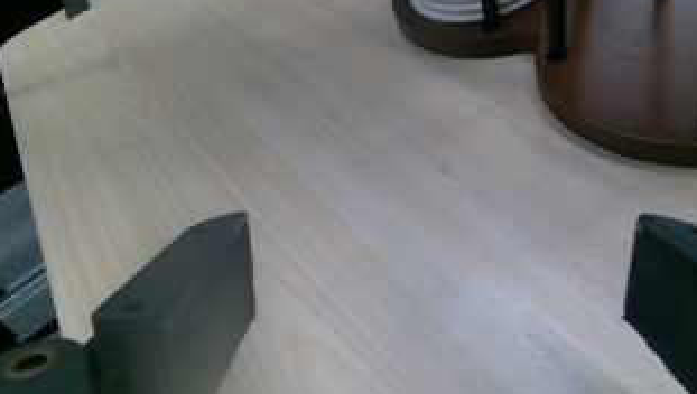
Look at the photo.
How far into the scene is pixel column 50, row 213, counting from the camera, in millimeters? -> 251 millimeters
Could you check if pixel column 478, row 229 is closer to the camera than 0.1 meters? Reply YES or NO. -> NO
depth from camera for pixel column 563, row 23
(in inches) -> 6.9 inches
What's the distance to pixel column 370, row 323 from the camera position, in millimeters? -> 152 millimeters
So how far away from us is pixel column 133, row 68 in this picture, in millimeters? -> 328 millimeters
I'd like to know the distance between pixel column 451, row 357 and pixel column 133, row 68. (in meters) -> 0.285 meters
